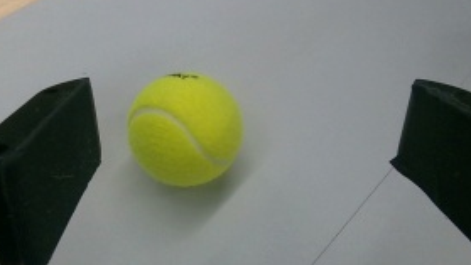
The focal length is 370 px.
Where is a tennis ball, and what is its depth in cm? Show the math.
Position in the image: (184, 115)
Edges: (184, 73), (184, 186)
Size in pixels = 186 - 73 = 113 px
Actual size ≈ 6.2 cm
Distance from the camera = focal length × actual size / size in pixels = 370 × 6.2 / 113 = 20.3 cm
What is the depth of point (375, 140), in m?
0.26
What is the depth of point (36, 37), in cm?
28.7
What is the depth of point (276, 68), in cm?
28.6
